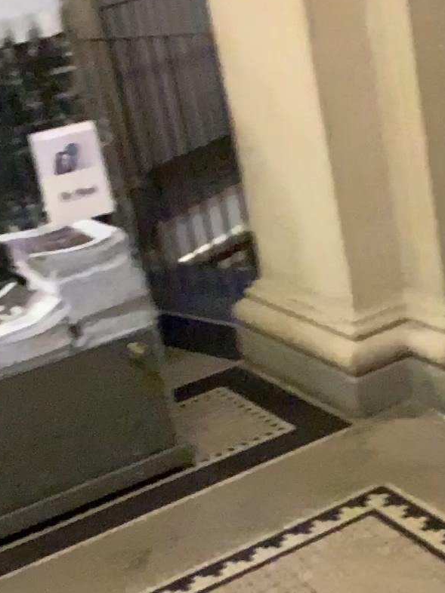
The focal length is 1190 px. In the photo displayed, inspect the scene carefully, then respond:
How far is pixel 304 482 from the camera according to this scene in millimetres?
2983

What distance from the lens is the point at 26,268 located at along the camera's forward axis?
302 centimetres

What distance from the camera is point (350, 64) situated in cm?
312

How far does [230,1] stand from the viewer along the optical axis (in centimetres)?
327

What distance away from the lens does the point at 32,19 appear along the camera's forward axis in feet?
9.31

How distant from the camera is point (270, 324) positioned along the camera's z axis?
362 centimetres

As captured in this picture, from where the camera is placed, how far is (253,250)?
372 centimetres

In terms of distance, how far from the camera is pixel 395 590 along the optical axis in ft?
8.06

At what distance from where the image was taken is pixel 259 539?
2.77m

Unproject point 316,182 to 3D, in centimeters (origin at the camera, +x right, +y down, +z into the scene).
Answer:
(25, -31, 323)
